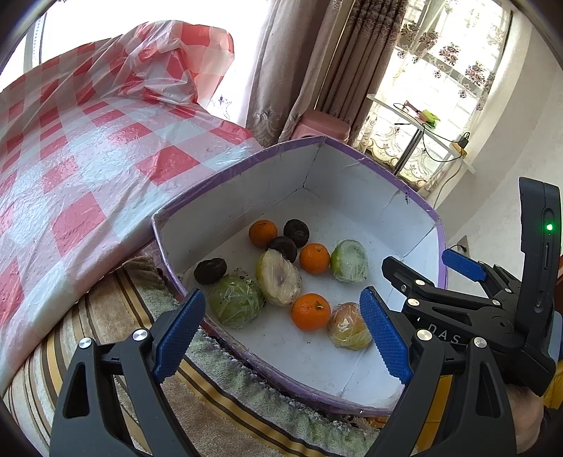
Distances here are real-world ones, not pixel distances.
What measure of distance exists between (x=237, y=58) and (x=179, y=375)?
1.15 m

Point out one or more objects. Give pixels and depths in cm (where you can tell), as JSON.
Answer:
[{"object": "striped towel", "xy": [218, 397], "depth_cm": 9.5}, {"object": "red-checked plastic tablecloth", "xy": [88, 148]}]

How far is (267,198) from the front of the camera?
0.33 meters

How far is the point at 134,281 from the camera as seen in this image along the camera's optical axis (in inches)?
5.64

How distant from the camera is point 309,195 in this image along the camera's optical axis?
401 mm

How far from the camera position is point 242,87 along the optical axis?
913mm

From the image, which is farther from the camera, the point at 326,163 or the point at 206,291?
the point at 326,163

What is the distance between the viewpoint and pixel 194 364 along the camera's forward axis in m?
0.11

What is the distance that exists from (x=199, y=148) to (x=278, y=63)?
2.841 ft

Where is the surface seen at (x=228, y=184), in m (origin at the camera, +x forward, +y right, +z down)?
(0.221, -0.058, -0.052)

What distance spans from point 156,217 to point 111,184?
3.24 inches

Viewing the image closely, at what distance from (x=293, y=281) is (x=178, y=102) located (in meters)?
0.33

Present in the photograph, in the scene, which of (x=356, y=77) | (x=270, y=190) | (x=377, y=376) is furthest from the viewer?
(x=356, y=77)

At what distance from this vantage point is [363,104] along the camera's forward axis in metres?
1.20

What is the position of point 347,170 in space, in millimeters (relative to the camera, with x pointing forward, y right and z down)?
(348, 110, -108)

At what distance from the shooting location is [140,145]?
0.21 meters

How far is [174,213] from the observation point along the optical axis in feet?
0.55
